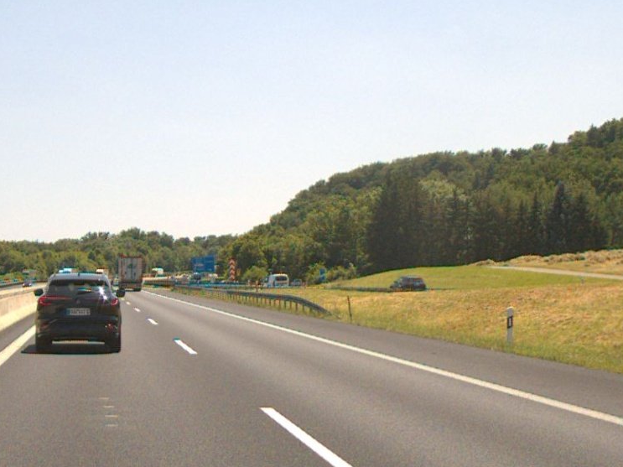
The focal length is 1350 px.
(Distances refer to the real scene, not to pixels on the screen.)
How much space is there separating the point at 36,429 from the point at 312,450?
3.00m

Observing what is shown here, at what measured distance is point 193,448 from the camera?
40.2 ft

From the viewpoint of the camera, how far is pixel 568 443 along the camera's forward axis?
1316cm

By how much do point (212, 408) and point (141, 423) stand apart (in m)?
1.87

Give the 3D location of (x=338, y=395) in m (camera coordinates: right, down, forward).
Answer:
(0.36, 2.07, 18.30)

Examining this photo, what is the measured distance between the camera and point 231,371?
22.6 metres

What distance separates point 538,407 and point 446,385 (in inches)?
121

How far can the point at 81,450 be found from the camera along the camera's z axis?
38.7ft

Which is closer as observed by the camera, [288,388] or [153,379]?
[288,388]

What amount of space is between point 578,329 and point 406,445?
26.2 meters

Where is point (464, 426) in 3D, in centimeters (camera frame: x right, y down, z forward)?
(160, 195, 1461)

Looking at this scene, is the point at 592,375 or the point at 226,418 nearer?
the point at 226,418

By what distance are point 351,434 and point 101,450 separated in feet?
9.24

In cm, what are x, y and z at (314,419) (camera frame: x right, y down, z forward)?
(2, 195, 1502)

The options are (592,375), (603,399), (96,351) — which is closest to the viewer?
(603,399)

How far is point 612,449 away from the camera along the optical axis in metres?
12.9

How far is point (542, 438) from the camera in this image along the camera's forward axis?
13660mm

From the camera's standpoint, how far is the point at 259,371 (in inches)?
896

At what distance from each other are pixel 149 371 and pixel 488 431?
9.33m

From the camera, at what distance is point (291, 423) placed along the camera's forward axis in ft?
47.5

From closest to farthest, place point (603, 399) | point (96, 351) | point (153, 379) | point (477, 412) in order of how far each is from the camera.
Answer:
point (477, 412)
point (603, 399)
point (153, 379)
point (96, 351)

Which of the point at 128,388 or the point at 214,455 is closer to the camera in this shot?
the point at 214,455

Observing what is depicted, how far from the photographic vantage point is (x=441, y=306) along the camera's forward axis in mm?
56134
